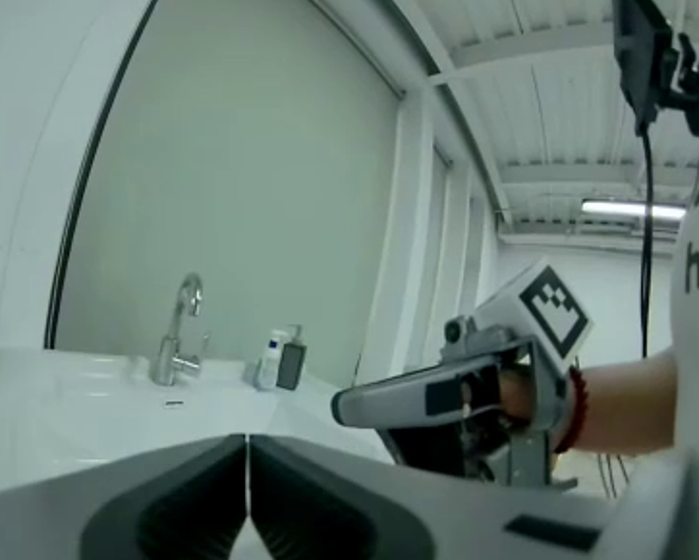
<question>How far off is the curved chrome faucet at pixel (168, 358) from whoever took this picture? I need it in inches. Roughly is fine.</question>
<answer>About 20in from the camera.</answer>
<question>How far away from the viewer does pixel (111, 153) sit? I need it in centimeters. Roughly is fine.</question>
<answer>Maybe 56cm.</answer>
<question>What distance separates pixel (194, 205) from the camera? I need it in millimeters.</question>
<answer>793mm or so.</answer>
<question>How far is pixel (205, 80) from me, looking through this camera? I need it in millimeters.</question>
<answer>782mm from the camera.</answer>
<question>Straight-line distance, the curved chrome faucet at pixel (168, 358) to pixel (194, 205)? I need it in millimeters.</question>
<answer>Looks like 503mm.</answer>
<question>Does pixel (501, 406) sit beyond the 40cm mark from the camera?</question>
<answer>No.</answer>
